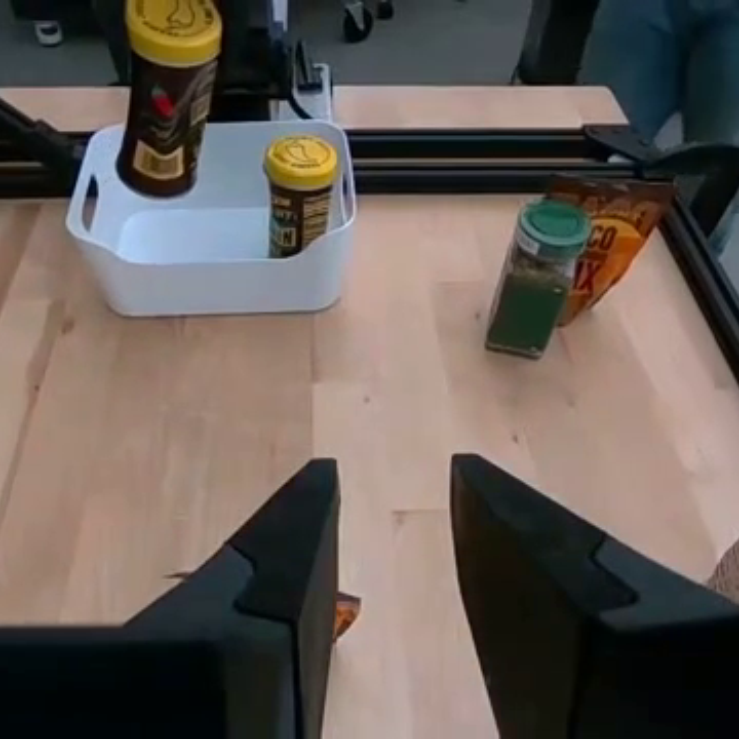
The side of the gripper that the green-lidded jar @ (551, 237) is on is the right.
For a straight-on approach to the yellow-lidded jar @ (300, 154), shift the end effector 2.6 centimetres to the left and 3.5 centimetres up.
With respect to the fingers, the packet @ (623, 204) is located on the right.
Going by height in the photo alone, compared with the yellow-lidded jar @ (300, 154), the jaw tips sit lower.
